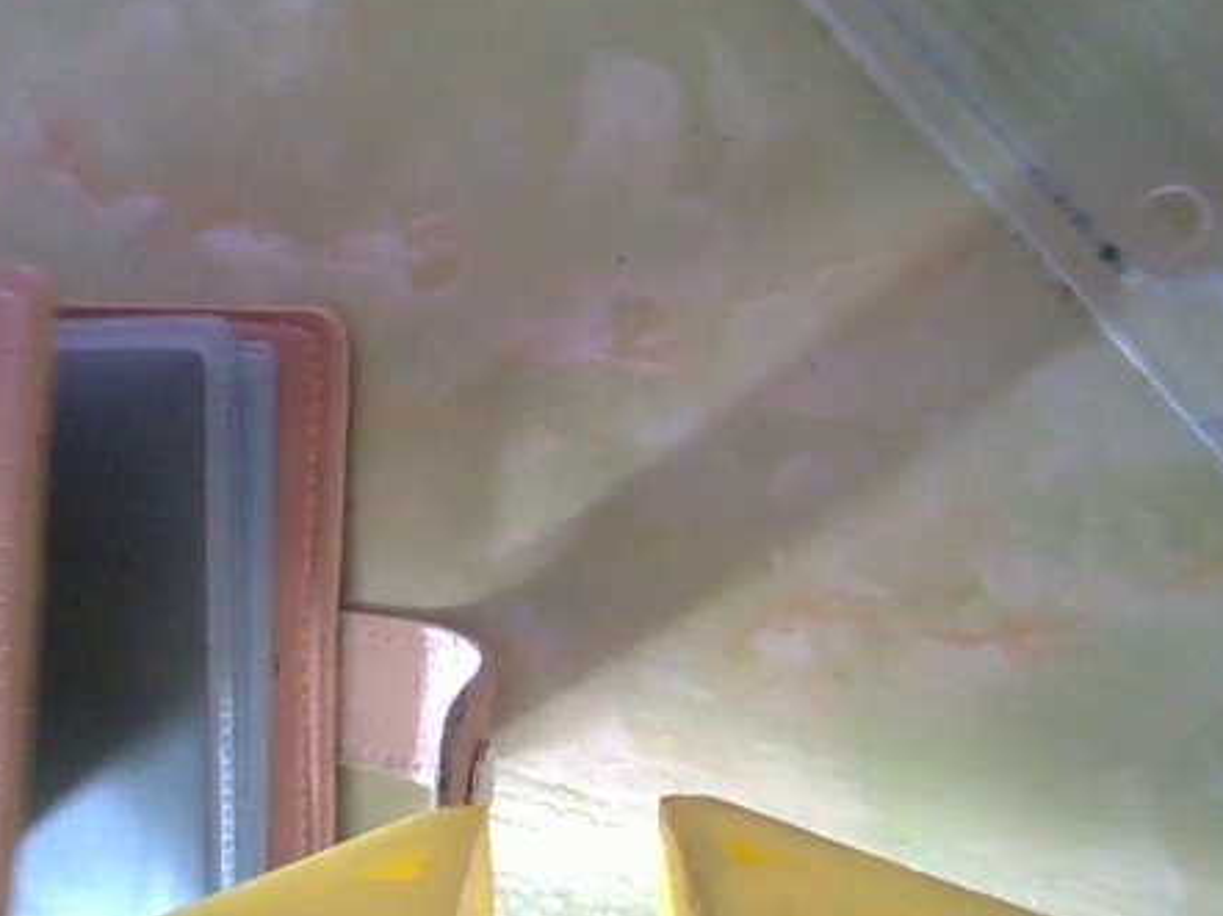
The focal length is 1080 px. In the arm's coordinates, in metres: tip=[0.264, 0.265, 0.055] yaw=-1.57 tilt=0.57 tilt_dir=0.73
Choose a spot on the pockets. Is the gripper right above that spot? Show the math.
Pockets: at (117, 596)
Where the gripper would land: (705, 722)
Gap right in the image ≈ -0.078 m
Gap up in the image ≈ 0.014 m
Image right, in the arm's axes = (cos(yaw), sin(yaw)) = (cos(-1.57), sin(-1.57)) = (0.001, -1.000)
Image up, in the arm's axes = (-sin(yaw), cos(yaw)) = (1.000, 0.001)
Move = gap right * image right + gap up * image up = -0.078 * (0.001, -1.000) + 0.014 * (1.000, 0.001) = (0.014, 0.078) m
Target = tip + move = (0.264, 0.265) + (0.014, 0.078) = (0.278, 0.343) m
Length of the move = sqrt(0.014^2 + 0.078^2) = 0.079 m
Lined up (within 0.02 m)? 0.079 >= 0.02, so no
